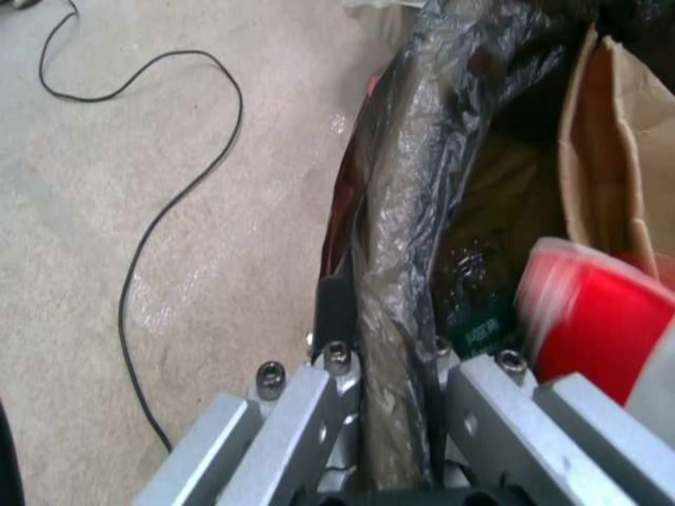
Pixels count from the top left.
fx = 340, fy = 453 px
[request] From this vantage point, how far off is the spot at pixel (88, 83), in m? Format: JSON
[reply] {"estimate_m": 0.860}
[request] From this vantage point, how far off is the spot at pixel (174, 431), in m? Format: JSON
[reply] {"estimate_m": 0.456}
[request] From this vantage point, how far off is the spot at pixel (124, 25), in m? Format: JSON
[reply] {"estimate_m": 0.991}
[request] From this vantage point, how far off is the spot at pixel (211, 344), in m? Format: JSON
[reply] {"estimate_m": 0.510}
[request] From this vantage point, how far off is the spot at pixel (181, 201), in m? Format: JSON
[reply] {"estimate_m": 0.647}
[request] From this vantage point, how far off is the spot at pixel (90, 102), in m? Format: JSON
[reply] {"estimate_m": 0.819}
